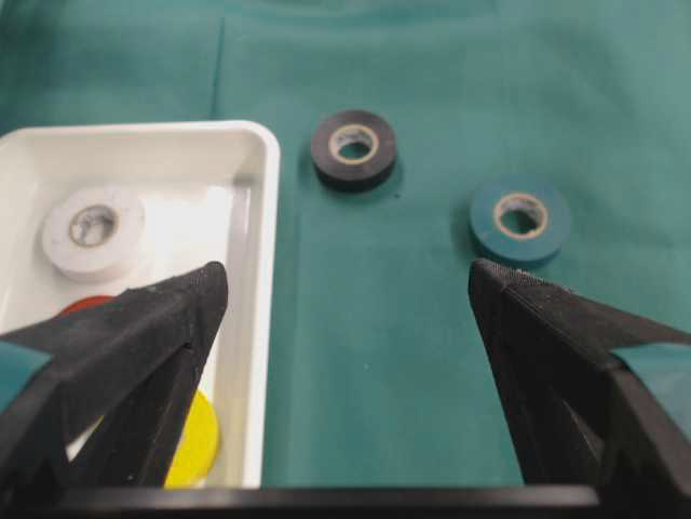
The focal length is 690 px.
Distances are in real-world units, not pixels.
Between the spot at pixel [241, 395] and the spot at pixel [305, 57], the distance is 30 centimetres.
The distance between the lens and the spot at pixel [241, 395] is 45 centimetres.
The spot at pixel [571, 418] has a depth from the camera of 13 centimetres.
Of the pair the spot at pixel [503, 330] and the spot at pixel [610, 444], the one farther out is the spot at pixel [503, 330].
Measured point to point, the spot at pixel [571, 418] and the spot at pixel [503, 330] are 2 centimetres apart.
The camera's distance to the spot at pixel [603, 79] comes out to 57 centimetres.
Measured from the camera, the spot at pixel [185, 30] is 62 centimetres away.
